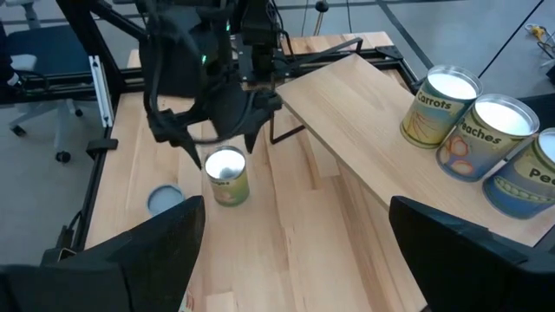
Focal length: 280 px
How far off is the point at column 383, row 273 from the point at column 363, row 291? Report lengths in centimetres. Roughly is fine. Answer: Roughly 5 cm.
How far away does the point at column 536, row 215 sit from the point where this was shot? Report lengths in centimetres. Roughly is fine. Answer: I'd estimate 35 cm.
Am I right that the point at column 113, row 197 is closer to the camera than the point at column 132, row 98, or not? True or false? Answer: True.
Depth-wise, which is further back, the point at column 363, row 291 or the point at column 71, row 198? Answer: The farther one is the point at column 71, row 198.
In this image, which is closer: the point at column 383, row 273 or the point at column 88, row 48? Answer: The point at column 383, row 273 is closer to the camera.
